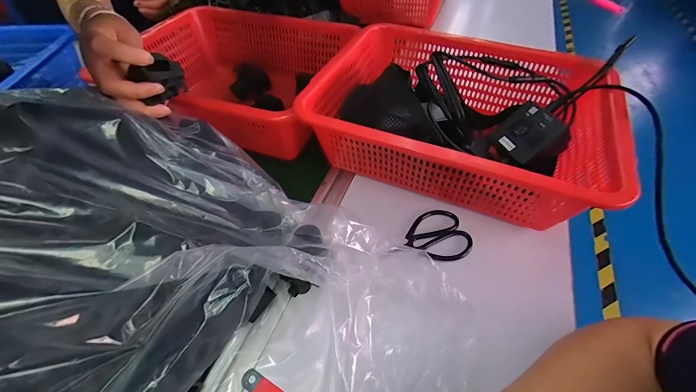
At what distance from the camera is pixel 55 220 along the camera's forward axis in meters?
0.26

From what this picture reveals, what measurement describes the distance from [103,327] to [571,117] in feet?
2.00

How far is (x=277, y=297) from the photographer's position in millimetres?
365

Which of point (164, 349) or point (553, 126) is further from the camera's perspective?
point (553, 126)

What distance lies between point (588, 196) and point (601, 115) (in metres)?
0.18

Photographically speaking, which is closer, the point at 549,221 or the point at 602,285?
the point at 549,221

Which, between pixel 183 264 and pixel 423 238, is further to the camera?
pixel 423 238

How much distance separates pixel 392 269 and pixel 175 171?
0.24m

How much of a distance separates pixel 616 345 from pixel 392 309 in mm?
194

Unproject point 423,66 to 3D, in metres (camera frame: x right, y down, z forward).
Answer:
(0.107, -0.183, 0.450)

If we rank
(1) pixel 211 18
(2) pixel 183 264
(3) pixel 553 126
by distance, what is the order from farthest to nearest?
(1) pixel 211 18 → (3) pixel 553 126 → (2) pixel 183 264

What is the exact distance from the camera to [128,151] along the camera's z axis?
28.7cm

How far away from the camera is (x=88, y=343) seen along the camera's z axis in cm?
24.9

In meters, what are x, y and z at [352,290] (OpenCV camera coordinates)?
(0.005, 0.102, 0.344)

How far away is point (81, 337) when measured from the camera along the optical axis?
0.25 meters

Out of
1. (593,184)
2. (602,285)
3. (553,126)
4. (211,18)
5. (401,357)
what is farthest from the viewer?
(602,285)

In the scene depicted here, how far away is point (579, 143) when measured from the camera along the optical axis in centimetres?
43.3

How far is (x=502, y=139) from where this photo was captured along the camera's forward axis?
1.513 feet

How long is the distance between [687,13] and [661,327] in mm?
2688

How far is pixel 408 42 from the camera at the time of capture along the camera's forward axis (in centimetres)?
55.1

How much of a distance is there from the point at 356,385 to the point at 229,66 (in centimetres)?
70.0

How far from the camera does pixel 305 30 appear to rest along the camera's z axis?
61.0 centimetres

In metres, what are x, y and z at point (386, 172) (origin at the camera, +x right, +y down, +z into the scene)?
(0.053, -0.033, 0.446)
